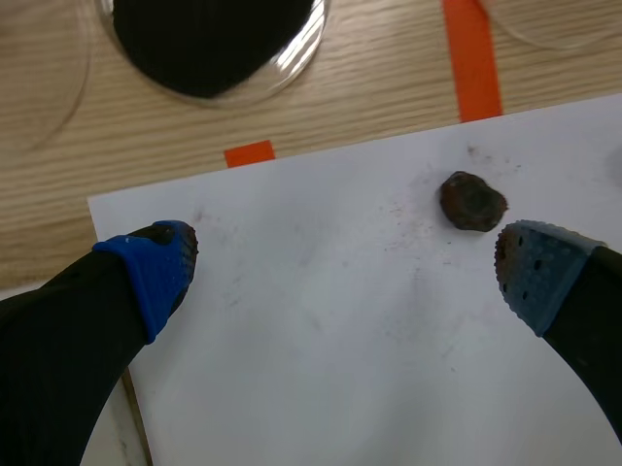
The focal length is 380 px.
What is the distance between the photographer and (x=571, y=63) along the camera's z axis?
0.540 feet

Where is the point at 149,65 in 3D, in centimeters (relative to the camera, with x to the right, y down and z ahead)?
(-6.5, -6.9, 14.9)

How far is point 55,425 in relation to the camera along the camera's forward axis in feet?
0.210

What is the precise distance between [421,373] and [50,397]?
5.73 inches

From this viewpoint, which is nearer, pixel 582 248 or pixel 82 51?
pixel 582 248

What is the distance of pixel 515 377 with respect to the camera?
0.175 m

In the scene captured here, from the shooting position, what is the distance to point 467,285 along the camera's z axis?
0.555 ft

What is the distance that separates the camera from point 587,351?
0.076 m

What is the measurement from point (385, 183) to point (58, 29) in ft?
0.466

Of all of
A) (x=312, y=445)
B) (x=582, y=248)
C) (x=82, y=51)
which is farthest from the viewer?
(x=312, y=445)

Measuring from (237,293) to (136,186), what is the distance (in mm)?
60

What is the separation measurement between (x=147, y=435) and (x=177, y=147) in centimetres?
12.4

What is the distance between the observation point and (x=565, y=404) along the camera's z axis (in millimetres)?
178

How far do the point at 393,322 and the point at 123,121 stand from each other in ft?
0.459

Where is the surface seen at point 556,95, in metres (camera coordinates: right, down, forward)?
(0.106, -0.063, 0.165)

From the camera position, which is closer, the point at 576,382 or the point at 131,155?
the point at 131,155

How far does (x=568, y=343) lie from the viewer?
3.20 inches

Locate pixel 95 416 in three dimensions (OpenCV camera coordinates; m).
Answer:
(-0.043, 0.035, 0.074)

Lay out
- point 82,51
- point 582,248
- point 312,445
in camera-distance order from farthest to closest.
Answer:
point 312,445, point 82,51, point 582,248

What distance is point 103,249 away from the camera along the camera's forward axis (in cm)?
8.3

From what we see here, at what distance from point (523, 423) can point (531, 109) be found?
0.471ft

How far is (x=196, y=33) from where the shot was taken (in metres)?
0.147

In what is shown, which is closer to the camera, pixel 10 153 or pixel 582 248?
pixel 582 248
